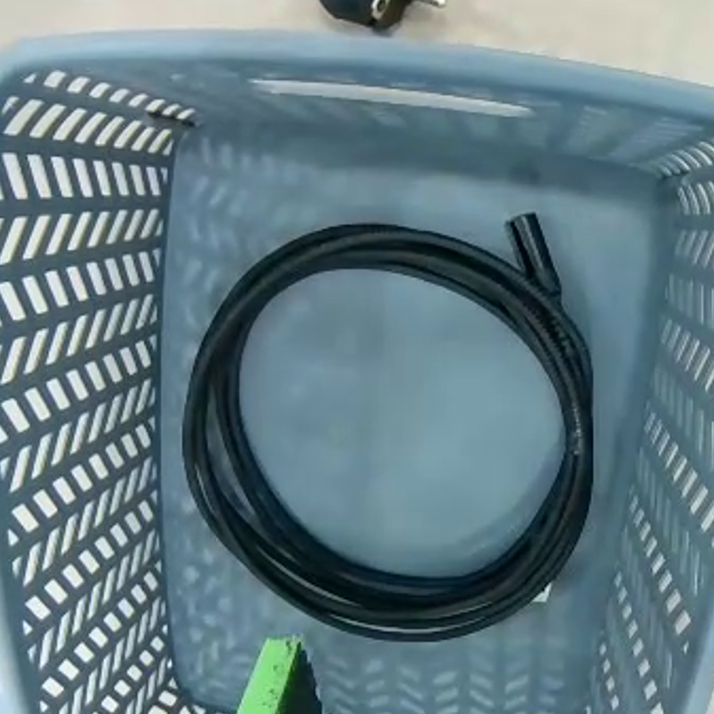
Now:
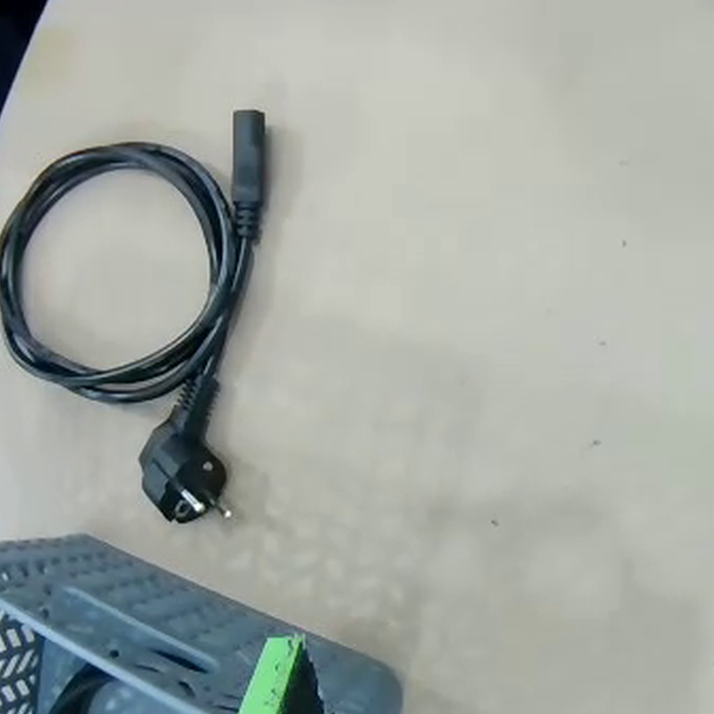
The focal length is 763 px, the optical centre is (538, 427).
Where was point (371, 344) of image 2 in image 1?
out of view
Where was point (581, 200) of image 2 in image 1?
out of view
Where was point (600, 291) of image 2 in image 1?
out of view
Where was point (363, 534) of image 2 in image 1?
[605, 12]
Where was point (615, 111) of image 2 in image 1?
out of view
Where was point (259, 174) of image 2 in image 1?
out of view
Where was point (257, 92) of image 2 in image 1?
out of view
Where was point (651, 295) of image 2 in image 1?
out of view
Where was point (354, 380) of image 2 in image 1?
out of view
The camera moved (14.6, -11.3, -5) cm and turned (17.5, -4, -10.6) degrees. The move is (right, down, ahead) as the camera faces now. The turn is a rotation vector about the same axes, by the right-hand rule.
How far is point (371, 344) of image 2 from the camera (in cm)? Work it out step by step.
Same point in image 1: out of view, so can't triangulate
Depth ≈ 34.0 cm
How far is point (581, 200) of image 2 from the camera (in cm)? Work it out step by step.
Same point in image 1: out of view, so can't triangulate
Depth ≈ 33.3 cm
